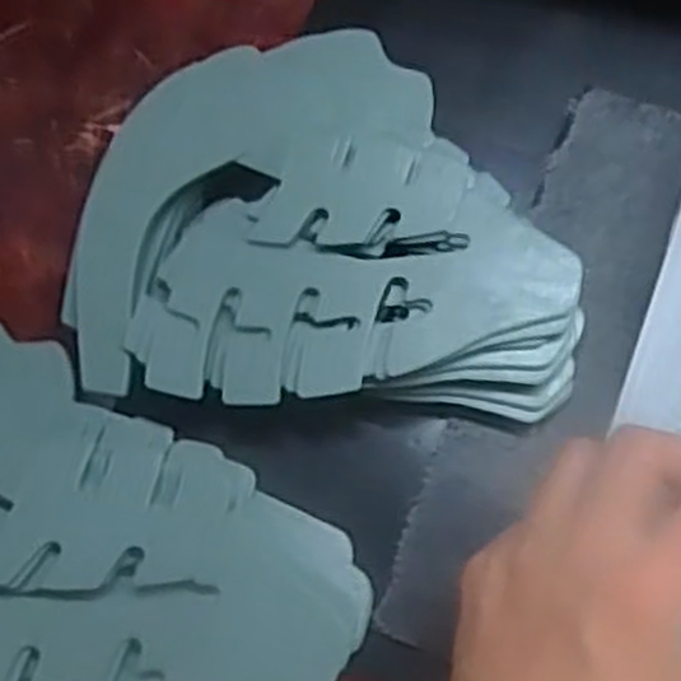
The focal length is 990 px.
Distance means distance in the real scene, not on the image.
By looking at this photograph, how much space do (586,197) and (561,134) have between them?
0.032 metres

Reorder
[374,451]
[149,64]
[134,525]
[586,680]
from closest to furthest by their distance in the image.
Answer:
[586,680] < [134,525] < [374,451] < [149,64]

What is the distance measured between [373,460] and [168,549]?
0.081m

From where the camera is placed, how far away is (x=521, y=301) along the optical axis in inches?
13.88

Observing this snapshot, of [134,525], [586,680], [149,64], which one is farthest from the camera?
[149,64]

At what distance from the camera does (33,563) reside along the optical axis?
34.6 centimetres

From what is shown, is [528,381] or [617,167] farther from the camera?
[617,167]

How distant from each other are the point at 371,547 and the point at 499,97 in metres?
0.194

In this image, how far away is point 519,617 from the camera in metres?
0.283

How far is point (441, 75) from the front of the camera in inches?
16.46

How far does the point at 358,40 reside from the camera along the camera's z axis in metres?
0.423

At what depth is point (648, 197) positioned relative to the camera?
39.3 cm

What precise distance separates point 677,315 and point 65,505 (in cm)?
21.8

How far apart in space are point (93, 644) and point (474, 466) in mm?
141

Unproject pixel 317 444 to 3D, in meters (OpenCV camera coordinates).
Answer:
(-0.007, 0.039, 0.385)

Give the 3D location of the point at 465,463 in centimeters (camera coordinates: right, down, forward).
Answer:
(4.8, 4.6, 37.7)

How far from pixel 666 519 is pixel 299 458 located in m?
0.149

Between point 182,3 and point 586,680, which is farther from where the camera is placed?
point 182,3

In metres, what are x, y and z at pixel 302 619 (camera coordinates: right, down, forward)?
(-0.010, 0.086, 0.323)

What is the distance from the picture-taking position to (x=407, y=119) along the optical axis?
404mm

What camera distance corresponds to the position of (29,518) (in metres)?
0.351

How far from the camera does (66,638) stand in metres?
0.340
